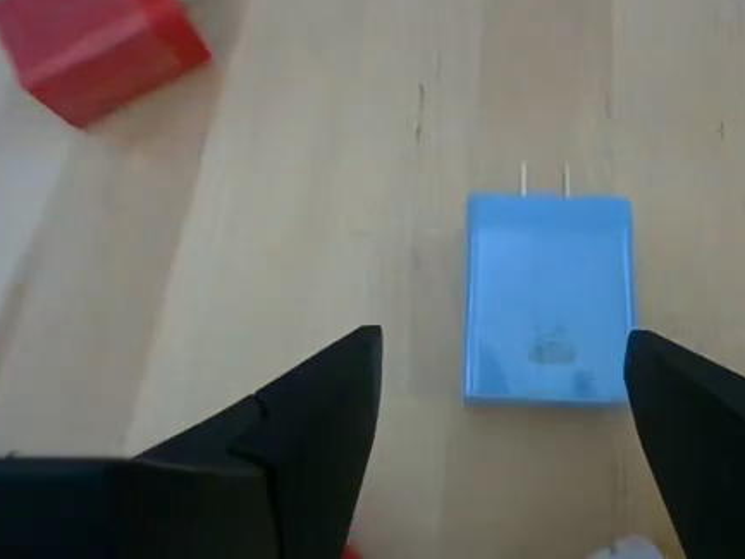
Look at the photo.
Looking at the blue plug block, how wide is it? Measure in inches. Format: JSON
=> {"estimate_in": 1.7}
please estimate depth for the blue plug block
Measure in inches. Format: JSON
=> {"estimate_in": 5.7}
